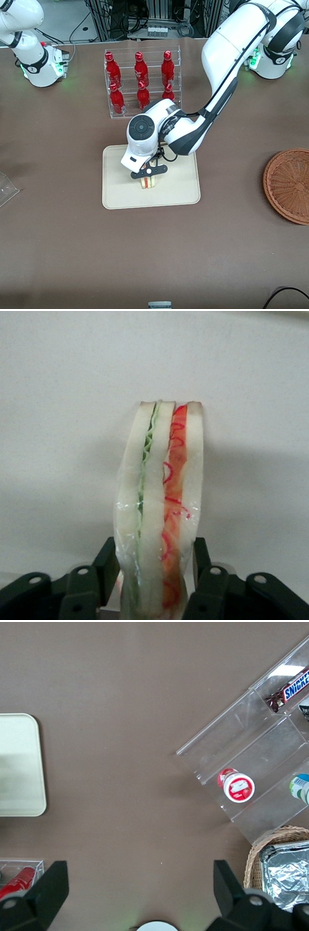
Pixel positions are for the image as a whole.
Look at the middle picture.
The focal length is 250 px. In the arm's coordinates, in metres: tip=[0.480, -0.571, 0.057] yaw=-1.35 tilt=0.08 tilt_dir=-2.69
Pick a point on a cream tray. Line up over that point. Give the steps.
Cream tray: at (46, 407)
Spot straight below the gripper: (157, 548)
Error right in the picture ~ -0.083 m
Error up in the picture ~ 0.091 m
Picture right, in the arm's axes = (cos(yaw), sin(yaw)) = (cos(-1.35), sin(-1.35)) = (0.219, -0.976)
Picture up, in the arm's axes = (-sin(yaw), cos(yaw)) = (0.976, 0.219)
Move = error right * picture right + error up * picture up = -0.083 * (0.219, -0.976) + 0.091 * (0.976, 0.219) = (0.071, 0.101) m
New position = tip + move = (0.480, -0.571) + (0.071, 0.101) = (0.551, -0.470) m
Distance to move = sqrt(0.071**2 + 0.101**2) = 0.123 m
Already lined up (within 0.02 m)? 0.123 >= 0.02, so no
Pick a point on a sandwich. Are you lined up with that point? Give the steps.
Sandwich: at (161, 504)
Spot straight below the gripper: (157, 548)
Error right in the picture ~ 0.005 m
Error up in the picture ~ 0.039 m
Picture right, in the arm's axes = (cos(yaw), sin(yaw)) = (cos(-1.35), sin(-1.35)) = (0.219, -0.976)
Picture up, in the arm's axes = (-sin(yaw), cos(yaw)) = (0.976, 0.219)
Move = error right * picture right + error up * picture up = 0.005 * (0.219, -0.976) + 0.039 * (0.976, 0.219) = (0.039, 0.004) m
New position = tip + move = (0.480, -0.571) + (0.039, 0.004) = (0.519, -0.567) m
Distance to move = sqrt(0.039**2 + 0.004**2) = 0.039 m
Lined up (within 0.02 m)? 0.039 >= 0.02, so no
